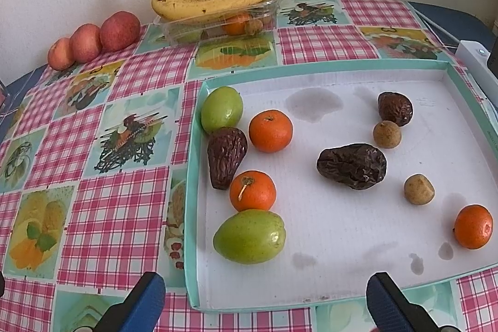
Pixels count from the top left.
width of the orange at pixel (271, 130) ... 3.8cm
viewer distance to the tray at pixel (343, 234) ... 21.3cm
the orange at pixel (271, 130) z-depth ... 23.4cm
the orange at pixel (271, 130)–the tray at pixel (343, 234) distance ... 10.4cm
